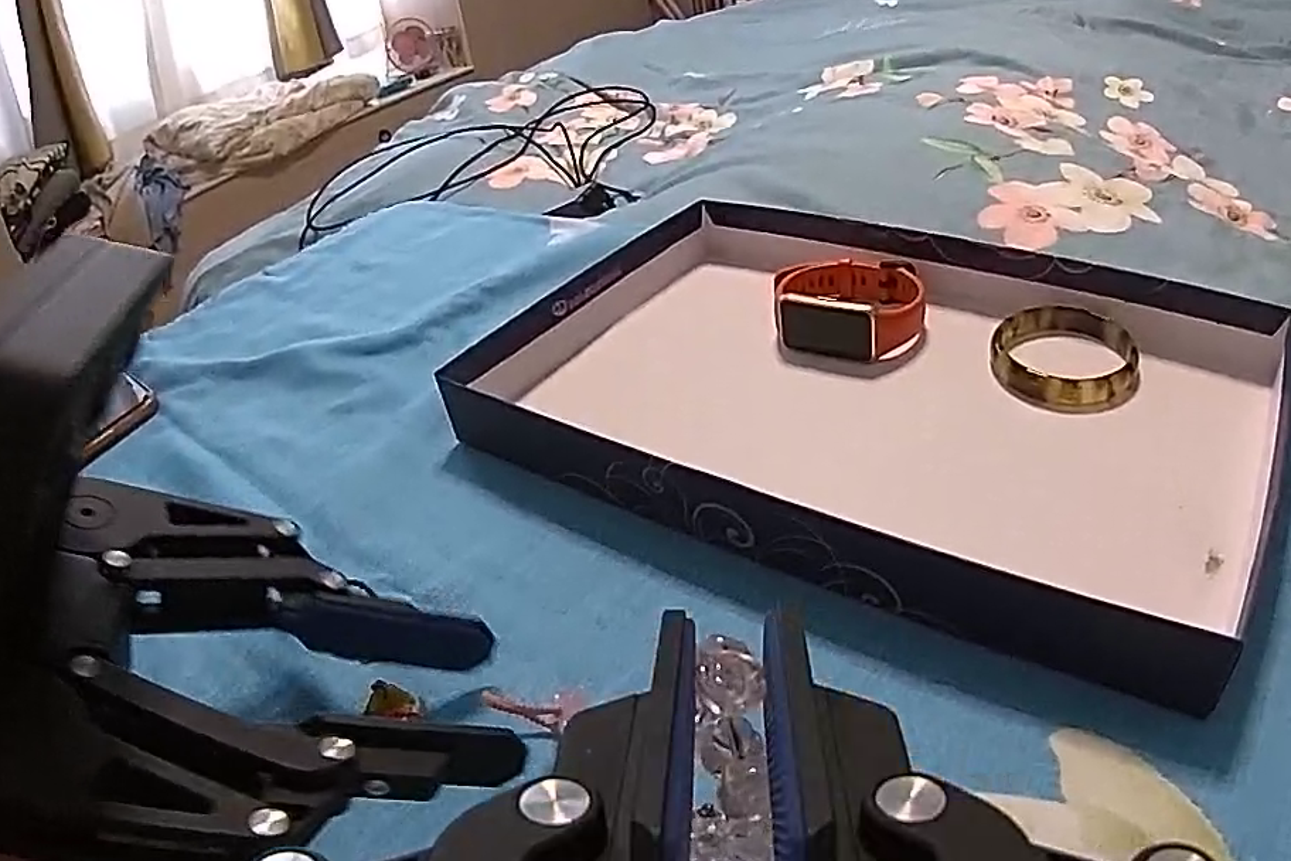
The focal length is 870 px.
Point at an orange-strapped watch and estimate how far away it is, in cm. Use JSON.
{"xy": [831, 308], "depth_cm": 34.9}
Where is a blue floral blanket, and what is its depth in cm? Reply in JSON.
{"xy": [1249, 116], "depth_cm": 83.8}
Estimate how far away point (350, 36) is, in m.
2.412
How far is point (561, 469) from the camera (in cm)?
31.1
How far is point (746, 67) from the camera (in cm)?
116.8
